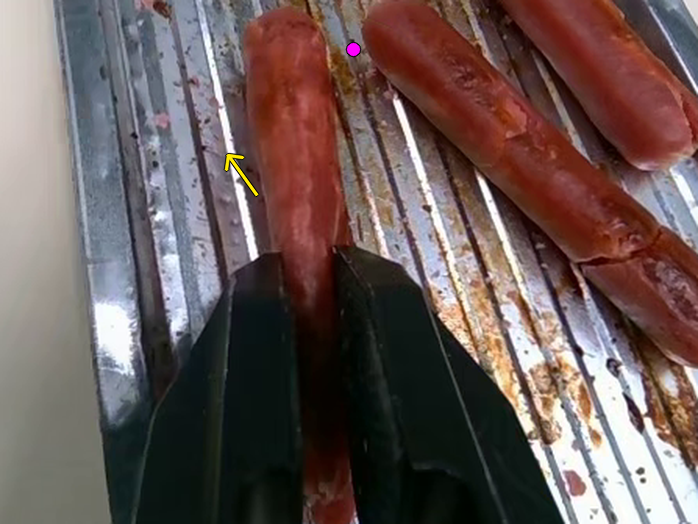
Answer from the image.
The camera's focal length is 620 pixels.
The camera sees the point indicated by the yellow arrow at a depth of 11.7 cm.
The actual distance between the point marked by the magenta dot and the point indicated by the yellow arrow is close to 3.9 cm.
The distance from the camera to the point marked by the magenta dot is 13.4 cm.
